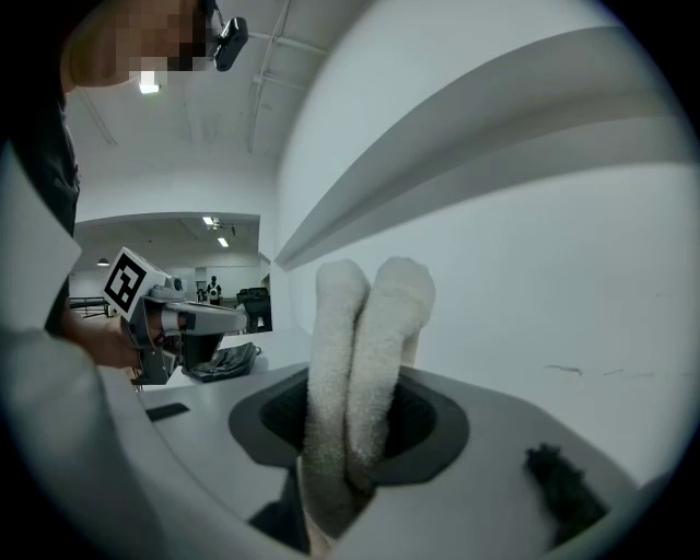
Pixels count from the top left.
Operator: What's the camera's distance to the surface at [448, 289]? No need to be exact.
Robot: 38 cm.
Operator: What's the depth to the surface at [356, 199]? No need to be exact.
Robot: Maybe 62 cm.
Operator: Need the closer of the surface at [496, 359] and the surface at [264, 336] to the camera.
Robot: The surface at [496, 359], by the look of it.
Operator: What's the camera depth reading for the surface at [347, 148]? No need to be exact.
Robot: That's 43 cm.
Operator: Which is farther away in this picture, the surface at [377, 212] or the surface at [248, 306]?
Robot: The surface at [248, 306] is further away.
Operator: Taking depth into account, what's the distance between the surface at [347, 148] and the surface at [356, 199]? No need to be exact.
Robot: Around 21 cm.
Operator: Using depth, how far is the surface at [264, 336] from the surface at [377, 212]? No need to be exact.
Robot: I'd say 127 cm.
